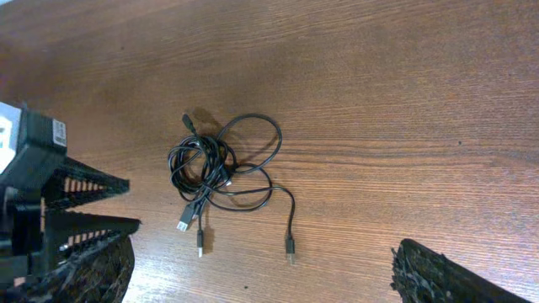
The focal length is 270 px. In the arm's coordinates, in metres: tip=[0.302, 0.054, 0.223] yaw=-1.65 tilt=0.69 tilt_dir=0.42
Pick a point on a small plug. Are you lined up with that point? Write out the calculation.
Small plug: at (290, 247)
Where the gripper would land if lowered vertically: (345, 213)
Error right in the image ≈ -0.064 m
Error up in the image ≈ -0.041 m
Image right, in the arm's axes = (cos(yaw), sin(yaw)) = (cos(-1.65), sin(-1.65)) = (-0.079, -0.997)
Image up, in the arm's axes = (-sin(yaw), cos(yaw)) = (0.997, -0.079)
Move = error right × image right + error up × image up = -0.064 × (-0.079, -0.997) + (-0.041) × (0.997, -0.079) = (-0.036, 0.067) m
Goal = tip + move = (0.302, 0.054) + (-0.036, 0.067) = (0.266, 0.121) m
Distance to move = √((-0.036)² + 0.067²) = 0.076 m
Lined up (within 0.02 m)? 0.076 ≥ 0.02, so no
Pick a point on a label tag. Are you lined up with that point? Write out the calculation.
Label tag: at (59, 125)
Where the gripper would land if lowered vertically: (345, 213)
Error right in the image ≈ -0.181 m
Error up in the image ≈ 0.070 m
Image right, in the arm's axes = (cos(yaw), sin(yaw)) = (cos(-1.65), sin(-1.65)) = (-0.079, -0.997)
Image up, in the arm's axes = (-sin(yaw), cos(yaw)) = (0.997, -0.079)
Move = error right × image right + error up × image up = -0.181 × (-0.079, -0.997) + 0.070 × (0.997, -0.079) = (0.084, 0.175) m
Goal = tip + move = (0.302, 0.054) + (0.084, 0.175) = (0.386, 0.229) m
Distance to move = √(0.084² + 0.175²) = 0.194 m
Lined up (within 0.02 m)? 0.194 ≥ 0.02, so no
